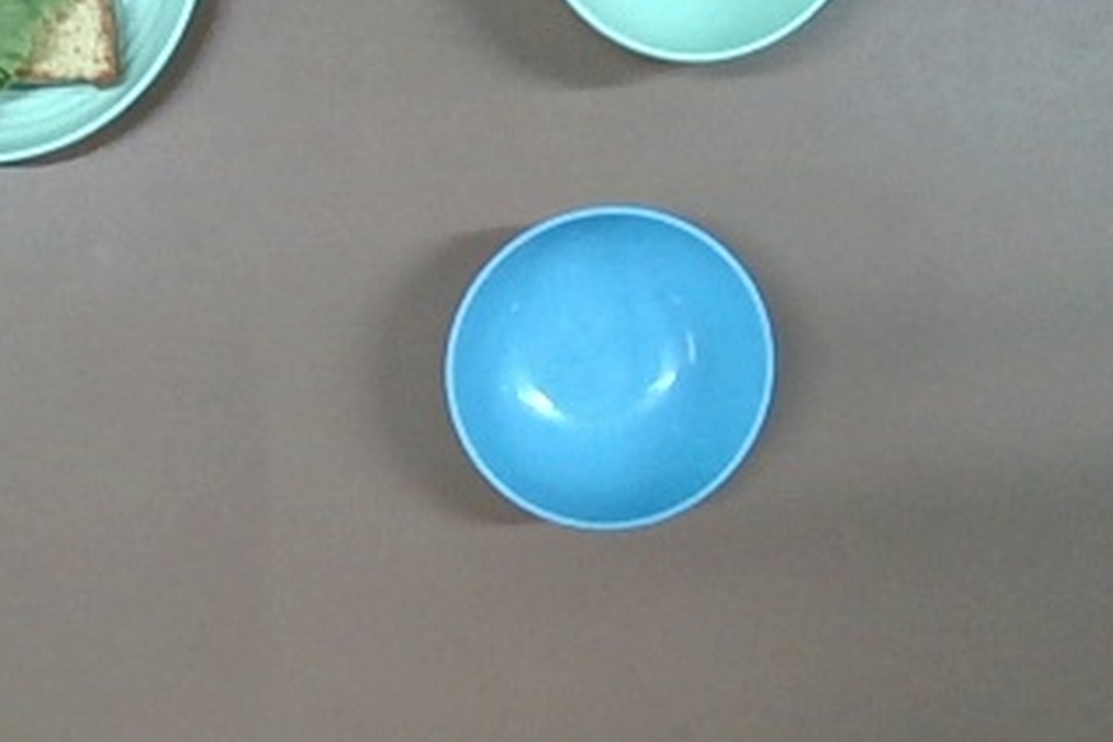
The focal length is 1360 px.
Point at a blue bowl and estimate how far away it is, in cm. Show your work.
Location: (610, 362)
Opposite edges: (446, 367), (771, 367)
Size in pixels = 771 - 446 = 325 px
Real size: about 13.5 cm
Distance = focal length * real size / size in pixels = 1360 * 13.5 / 325 = 56.5 cm
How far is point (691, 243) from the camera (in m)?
0.560
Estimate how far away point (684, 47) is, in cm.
55.3
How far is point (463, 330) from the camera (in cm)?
57.5
